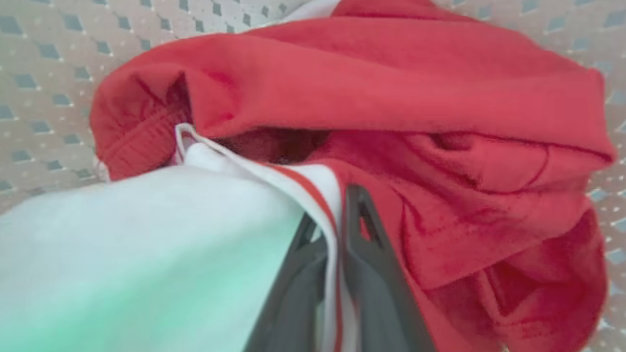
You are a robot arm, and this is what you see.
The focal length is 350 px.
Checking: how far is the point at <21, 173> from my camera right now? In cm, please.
approximately 13.2 centimetres
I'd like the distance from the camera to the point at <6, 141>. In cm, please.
approximately 12.2 centimetres
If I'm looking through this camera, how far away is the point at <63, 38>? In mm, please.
approximately 122 millimetres
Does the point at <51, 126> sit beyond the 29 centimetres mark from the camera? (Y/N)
N
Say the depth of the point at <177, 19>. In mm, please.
approximately 151 millimetres
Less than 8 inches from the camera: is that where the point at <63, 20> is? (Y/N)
Y
